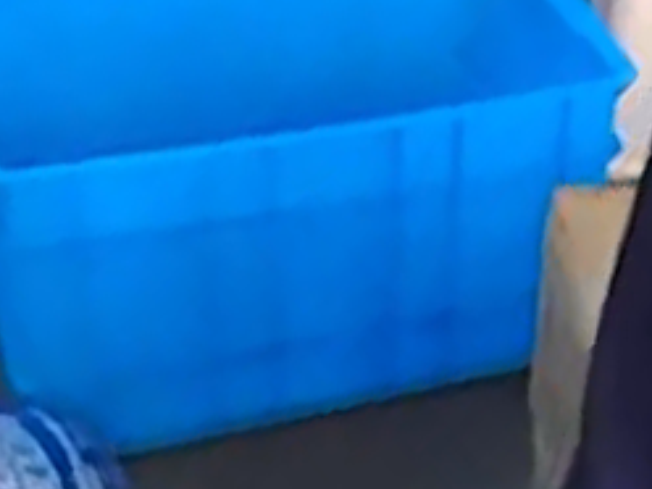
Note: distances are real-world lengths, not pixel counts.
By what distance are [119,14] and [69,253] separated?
0.292 metres

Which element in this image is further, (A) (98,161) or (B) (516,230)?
(B) (516,230)

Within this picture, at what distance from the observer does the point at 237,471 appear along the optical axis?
4.451ft

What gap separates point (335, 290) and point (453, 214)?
0.117 metres

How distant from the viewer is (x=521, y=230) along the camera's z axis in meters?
1.416

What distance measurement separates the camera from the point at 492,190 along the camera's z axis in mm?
1396

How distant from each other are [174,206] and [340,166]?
5.42 inches

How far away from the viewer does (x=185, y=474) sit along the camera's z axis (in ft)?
4.410

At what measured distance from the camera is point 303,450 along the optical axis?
1.377 meters

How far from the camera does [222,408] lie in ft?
4.514

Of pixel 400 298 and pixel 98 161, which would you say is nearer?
pixel 98 161

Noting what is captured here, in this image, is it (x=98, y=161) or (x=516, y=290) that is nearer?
(x=98, y=161)

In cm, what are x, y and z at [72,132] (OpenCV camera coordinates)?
(-19.1, -8.4, 131.3)

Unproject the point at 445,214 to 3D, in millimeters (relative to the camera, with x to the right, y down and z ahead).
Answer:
(99, -25, 1388)

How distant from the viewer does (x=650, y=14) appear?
162.2 cm

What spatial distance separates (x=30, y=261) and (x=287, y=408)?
26.4 cm

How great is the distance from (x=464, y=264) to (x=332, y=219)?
0.422 feet

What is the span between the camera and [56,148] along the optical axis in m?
1.301

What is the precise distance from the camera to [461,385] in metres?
1.425

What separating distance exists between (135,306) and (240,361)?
106 mm

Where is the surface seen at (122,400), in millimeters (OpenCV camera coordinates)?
(-157, 122, 1332)
